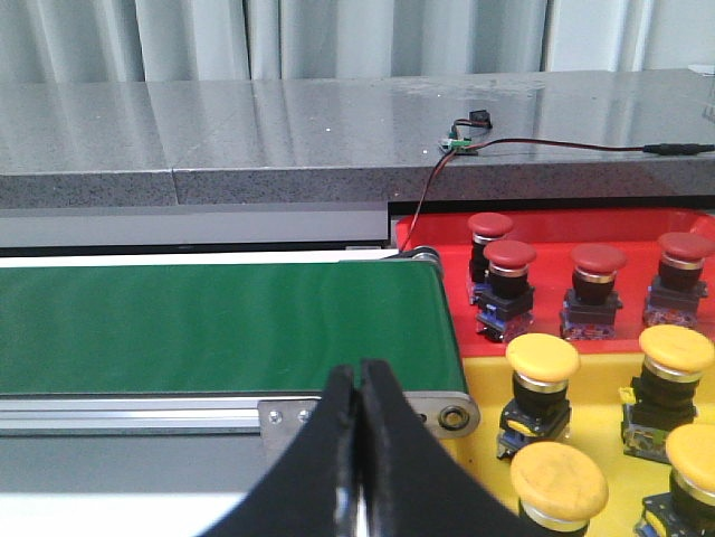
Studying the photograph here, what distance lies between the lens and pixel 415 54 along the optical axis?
127.9 cm

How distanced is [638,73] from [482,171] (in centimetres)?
71.3

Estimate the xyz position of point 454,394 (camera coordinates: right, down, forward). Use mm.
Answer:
(52, 71, 284)

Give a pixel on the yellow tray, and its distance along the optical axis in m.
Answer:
(489, 376), 0.371 m

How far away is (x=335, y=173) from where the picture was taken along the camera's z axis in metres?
0.561

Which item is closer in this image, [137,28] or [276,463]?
[276,463]

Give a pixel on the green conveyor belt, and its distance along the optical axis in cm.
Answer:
(222, 324), 35.0 cm

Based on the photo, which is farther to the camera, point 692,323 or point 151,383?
point 692,323

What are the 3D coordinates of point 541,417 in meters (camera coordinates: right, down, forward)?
(0.103, 0.089, 0.304)

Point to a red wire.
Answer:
(522, 140)

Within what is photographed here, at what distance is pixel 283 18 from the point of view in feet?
3.881

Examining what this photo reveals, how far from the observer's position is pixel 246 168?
565 millimetres

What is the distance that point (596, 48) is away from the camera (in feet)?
3.742

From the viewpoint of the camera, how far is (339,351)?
32.1cm

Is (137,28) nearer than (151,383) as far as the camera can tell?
No

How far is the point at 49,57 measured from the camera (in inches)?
50.03

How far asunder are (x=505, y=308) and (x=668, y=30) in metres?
0.988

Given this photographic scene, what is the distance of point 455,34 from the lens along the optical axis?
1242mm

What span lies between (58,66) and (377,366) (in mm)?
1383

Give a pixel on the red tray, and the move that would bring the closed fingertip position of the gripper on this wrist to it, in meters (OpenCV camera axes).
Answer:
[440, 235], offset (0.091, -0.054, 0.479)

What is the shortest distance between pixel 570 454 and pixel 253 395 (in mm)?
155
